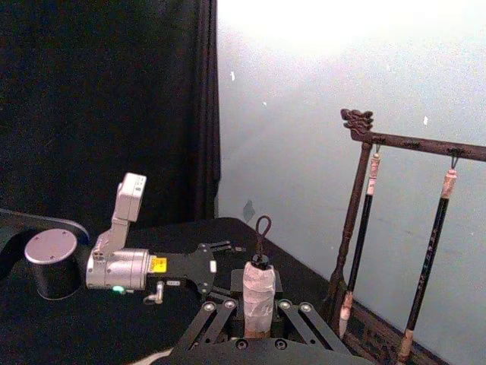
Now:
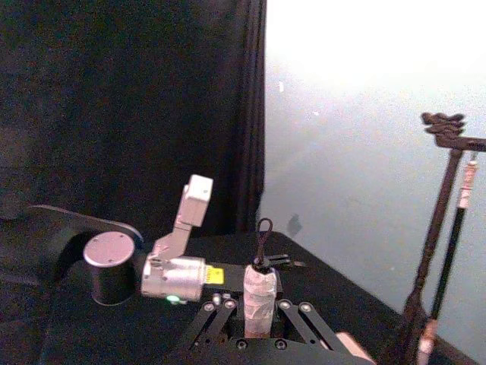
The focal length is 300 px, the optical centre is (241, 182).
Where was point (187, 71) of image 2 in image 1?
[137, 60]
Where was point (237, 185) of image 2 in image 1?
[194, 174]
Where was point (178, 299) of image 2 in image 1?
[123, 288]
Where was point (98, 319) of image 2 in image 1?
[50, 314]
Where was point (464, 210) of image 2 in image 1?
[371, 196]
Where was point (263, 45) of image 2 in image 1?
[214, 34]
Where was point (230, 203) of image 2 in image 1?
[188, 192]
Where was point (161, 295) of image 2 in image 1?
[106, 286]
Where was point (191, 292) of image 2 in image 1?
[135, 281]
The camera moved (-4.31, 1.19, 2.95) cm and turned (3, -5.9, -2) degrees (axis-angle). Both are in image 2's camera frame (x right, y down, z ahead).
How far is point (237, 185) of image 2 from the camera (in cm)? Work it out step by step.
Match in image 1: (194, 174)
Lens distortion: small
Corrected for the turn = (194, 174) rotated by (-3, 5.9, 2) degrees = (225, 189)
Parallax in x = 225 - 237 = -12 px
Pixels from centre = 225 - 241 = -16 px
Depth = (focal length * move right - pixels from centre * move ahead) / parallax = (300 * (-4.31) - (-16) * 2.95) / (-12) = (-1293 - (-47.2)) / (-12) = -1245.8 / (-12) = 103.8 cm
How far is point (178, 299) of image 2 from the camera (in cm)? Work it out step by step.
Match in image 1: (123, 288)
Lens distortion: small
Corrected for the turn = (123, 288) rotated by (-3, 5.9, 2) degrees = (152, 298)
Parallax in x = 152 - 178 = -26 px
Pixels from centre = 152 - 241 = -89 px
Depth = (focal length * move right - pixels from centre * move ahead) / parallax = (300 * (-4.31) - (-89) * 2.95) / (-26) = (-1293 - (-262.55)) / (-26) = -1030.45 / (-26) = 39.6 cm
